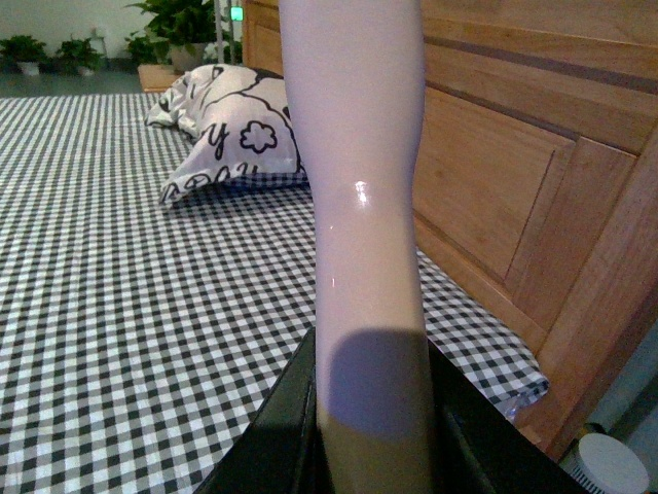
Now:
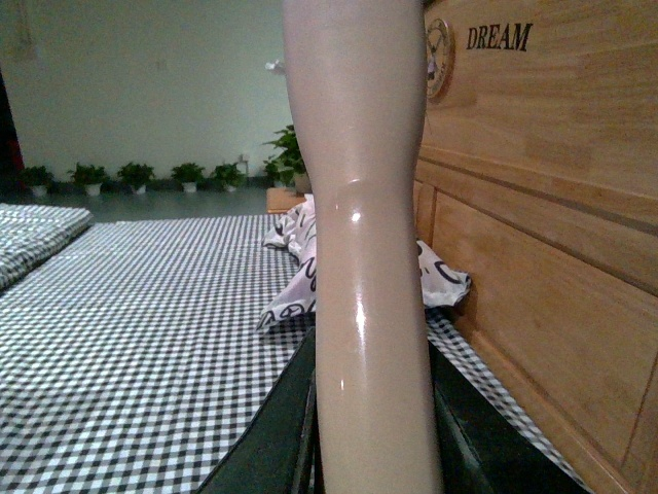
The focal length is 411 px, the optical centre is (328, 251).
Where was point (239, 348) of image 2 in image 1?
[141, 224]
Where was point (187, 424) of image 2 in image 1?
[100, 298]
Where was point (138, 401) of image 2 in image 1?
[32, 284]
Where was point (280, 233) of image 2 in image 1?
[165, 109]
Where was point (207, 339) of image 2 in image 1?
[101, 218]
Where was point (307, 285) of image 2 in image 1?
[212, 154]
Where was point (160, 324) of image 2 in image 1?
[38, 208]
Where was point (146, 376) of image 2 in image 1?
[35, 259]
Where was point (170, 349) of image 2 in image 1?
[57, 231]
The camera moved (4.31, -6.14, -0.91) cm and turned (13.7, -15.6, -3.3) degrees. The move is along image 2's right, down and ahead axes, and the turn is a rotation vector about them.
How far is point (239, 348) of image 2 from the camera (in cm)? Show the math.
Same point in image 1: (141, 224)
Lens distortion: small
With the camera's turn undone = (141, 224) rotated by (-13.7, 15.6, 3.3) degrees = (262, 315)
Parallax in y = 315 - 348 = -33 px
Pixels from centre = 315 - 251 = 64 px
Depth = (focal length * move down - pixels from centre * move ahead) / parallax = (411 * (-6.14) - 64 * (-0.91)) / (-33) = (-2523.54 - (-58.24)) / (-33) = -2465.3 / (-33) = 74.7 cm
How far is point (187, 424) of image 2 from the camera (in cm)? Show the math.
Same point in image 1: (100, 298)
Lens distortion: small
With the camera's turn undone = (100, 298) rotated by (-13.7, 15.6, 3.3) degrees = (218, 382)
Parallax in y = 382 - 424 = -42 px
Pixels from centre = 382 - 251 = 131 px
Depth = (focal length * move down - pixels from centre * move ahead) / parallax = (411 * (-6.14) - 131 * (-0.91)) / (-42) = (-2523.54 - (-119.21)) / (-42) = -2404.33 / (-42) = 57.2 cm
